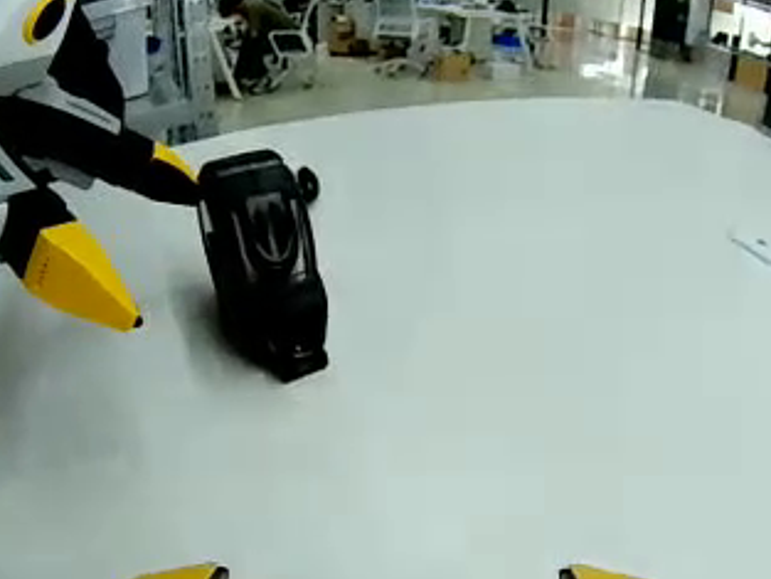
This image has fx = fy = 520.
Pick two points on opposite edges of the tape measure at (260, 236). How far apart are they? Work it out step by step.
True size: about 10.3 cm
Edge pixels: (253, 151), (272, 372)
Apparent size = sqrt((272 - 253)^2 + (372 - 151)^2) = 222 px
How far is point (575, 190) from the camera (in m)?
0.424
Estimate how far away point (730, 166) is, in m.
0.554
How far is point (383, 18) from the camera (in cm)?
395.5
